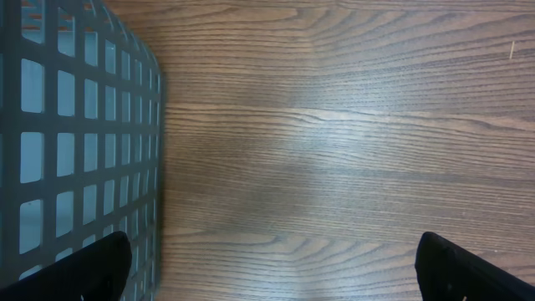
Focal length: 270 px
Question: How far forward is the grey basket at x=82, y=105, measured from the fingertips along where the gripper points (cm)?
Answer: 11.5

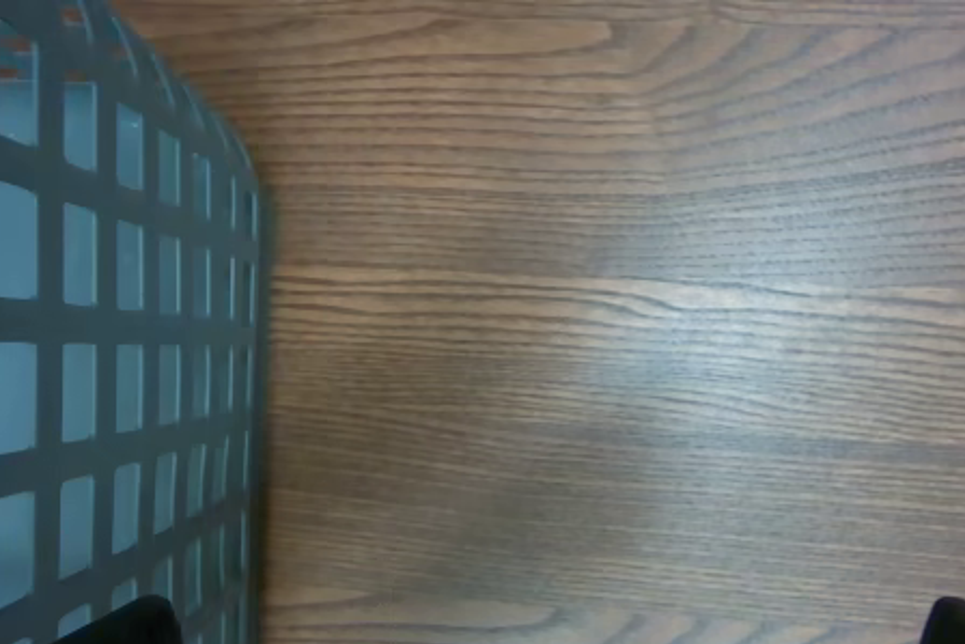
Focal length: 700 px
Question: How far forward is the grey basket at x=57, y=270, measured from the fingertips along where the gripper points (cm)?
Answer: 11.6

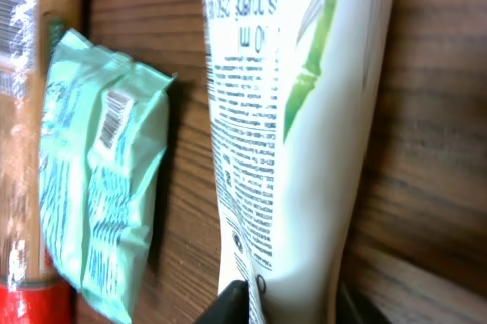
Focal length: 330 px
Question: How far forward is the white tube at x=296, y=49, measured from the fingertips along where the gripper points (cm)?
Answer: 1.1

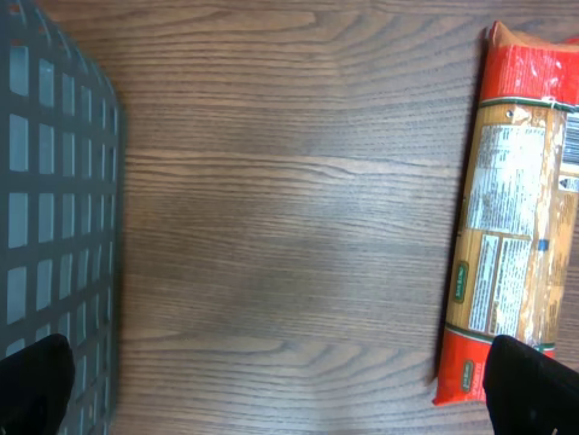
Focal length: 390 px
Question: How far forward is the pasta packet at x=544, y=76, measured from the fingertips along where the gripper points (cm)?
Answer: 23.6

